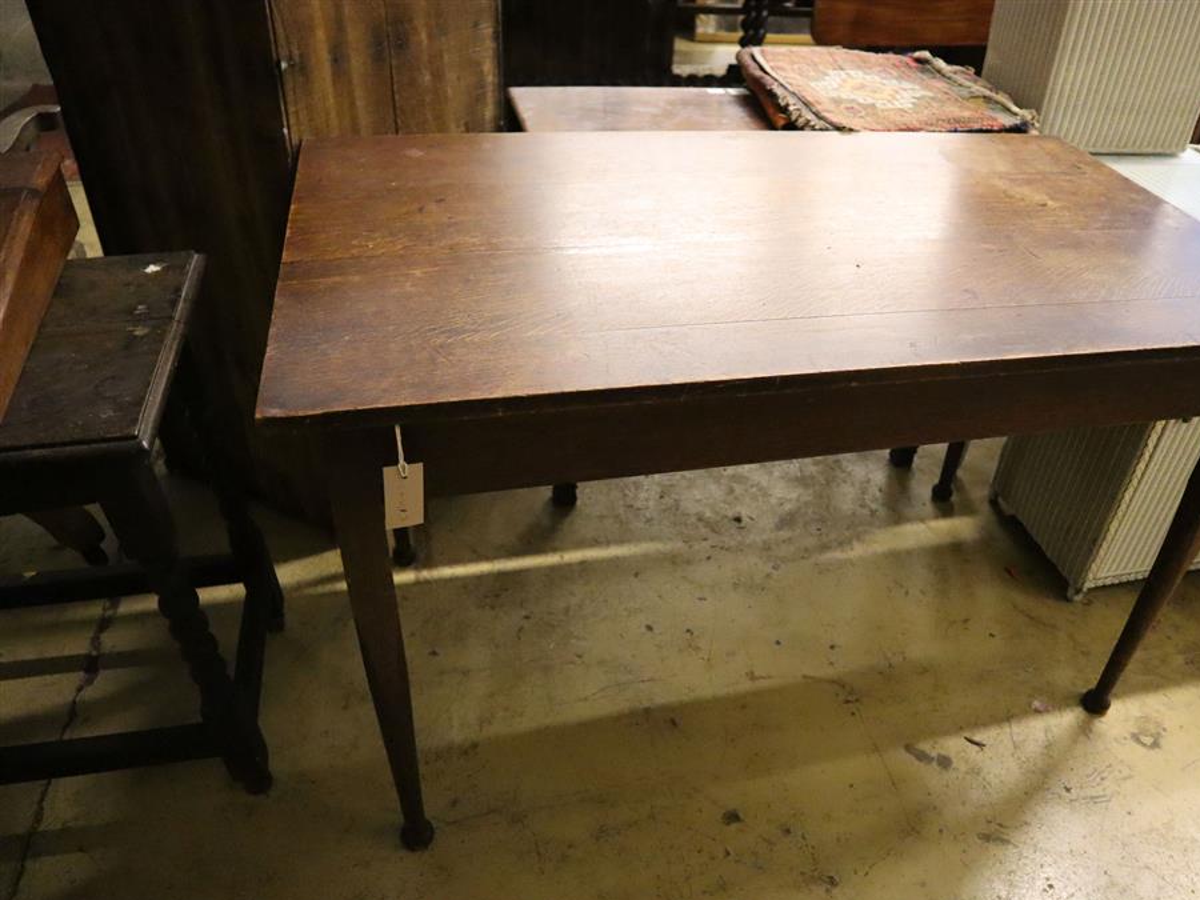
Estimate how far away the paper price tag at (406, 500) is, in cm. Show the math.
Opposite edges: (402, 463), (404, 528)
Actual size ~ 6.8 cm
Size in the image = sqrt((404 - 402)**2 + (528 - 463)**2) = 65 px
Focal length ~ 930 px
Distance = focal length * actual size / size in the image = 930 * 6.8 / 65 = 97.3 cm
